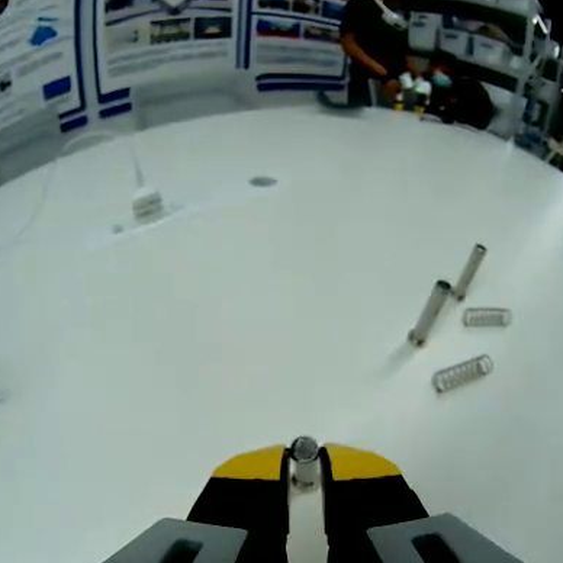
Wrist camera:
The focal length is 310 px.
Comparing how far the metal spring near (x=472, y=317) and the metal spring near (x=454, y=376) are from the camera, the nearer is the metal spring near (x=454, y=376).
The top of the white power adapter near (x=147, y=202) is 4.0 cm above the table.
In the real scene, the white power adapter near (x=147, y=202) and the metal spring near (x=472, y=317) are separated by 34.8 cm, point to point.
